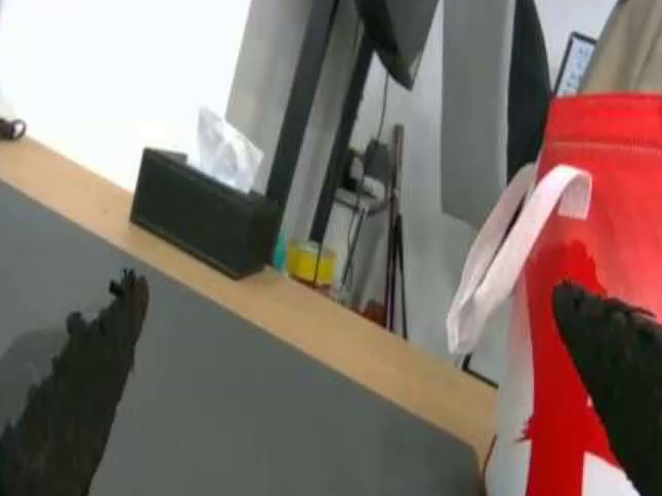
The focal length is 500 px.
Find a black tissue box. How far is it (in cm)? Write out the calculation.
Position in the image: (225, 225)
Edge pixels: (136, 186), (273, 248)
Size in pixels = √((273 − 136)² + (248 − 186)²) = 150 px
Physical size ≈ 23.7 cm
Distance = focal length × physical size ÷ size in pixels = 500 × 23.7 ÷ 150 = 79.0 cm
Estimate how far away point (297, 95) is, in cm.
102.3
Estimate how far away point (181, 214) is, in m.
0.78
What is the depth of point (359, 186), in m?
2.18
